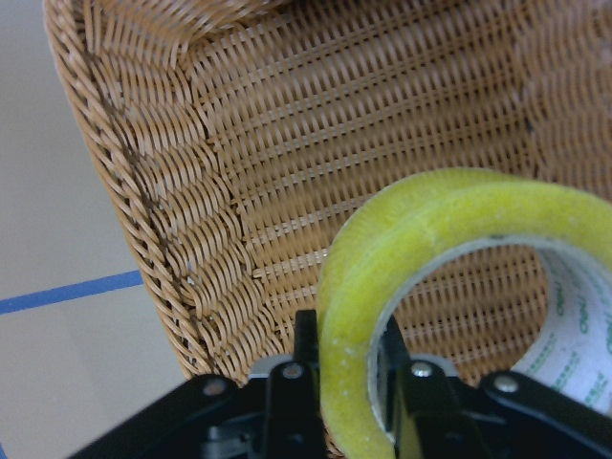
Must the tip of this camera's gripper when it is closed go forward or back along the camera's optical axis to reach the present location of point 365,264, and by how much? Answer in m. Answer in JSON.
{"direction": "back", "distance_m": 0.032}

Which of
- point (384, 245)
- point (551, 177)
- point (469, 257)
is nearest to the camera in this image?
point (384, 245)

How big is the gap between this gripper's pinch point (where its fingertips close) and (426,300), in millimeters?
113

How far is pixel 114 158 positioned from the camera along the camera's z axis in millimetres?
203

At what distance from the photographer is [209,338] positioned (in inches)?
8.97

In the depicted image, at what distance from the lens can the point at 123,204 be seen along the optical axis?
0.208 meters

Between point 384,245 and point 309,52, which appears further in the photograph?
point 309,52

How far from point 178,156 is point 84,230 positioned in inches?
3.76

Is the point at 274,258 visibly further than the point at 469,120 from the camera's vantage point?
Yes

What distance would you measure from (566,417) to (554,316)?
0.106 metres

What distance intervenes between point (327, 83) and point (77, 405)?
0.275 m

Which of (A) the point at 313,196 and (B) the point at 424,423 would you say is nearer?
(B) the point at 424,423

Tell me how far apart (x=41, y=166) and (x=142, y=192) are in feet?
0.343

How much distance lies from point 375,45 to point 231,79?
7.8cm

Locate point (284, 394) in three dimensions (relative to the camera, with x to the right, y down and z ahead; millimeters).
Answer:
(-7, 38, 101)

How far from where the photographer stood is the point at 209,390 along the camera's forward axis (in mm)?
104

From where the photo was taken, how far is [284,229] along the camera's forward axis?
0.850 feet

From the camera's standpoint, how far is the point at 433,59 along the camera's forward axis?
9.15 inches

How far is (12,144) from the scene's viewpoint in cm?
26.8

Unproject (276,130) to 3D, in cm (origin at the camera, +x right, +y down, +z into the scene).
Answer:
(-2.0, -5.4, 24.7)

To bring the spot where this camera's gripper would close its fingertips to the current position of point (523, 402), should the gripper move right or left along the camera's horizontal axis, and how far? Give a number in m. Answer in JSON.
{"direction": "right", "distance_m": 0.035}

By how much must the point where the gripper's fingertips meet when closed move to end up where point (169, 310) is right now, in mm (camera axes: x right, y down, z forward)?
(-82, 2, 59)

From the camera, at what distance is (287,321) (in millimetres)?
273

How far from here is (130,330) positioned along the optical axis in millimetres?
295

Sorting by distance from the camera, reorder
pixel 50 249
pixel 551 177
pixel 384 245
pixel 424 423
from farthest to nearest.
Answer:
1. pixel 50 249
2. pixel 551 177
3. pixel 384 245
4. pixel 424 423

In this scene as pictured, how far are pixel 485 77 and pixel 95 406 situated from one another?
0.324 meters

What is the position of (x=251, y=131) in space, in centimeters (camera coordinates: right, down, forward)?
(-3.5, -5.3, 24.8)
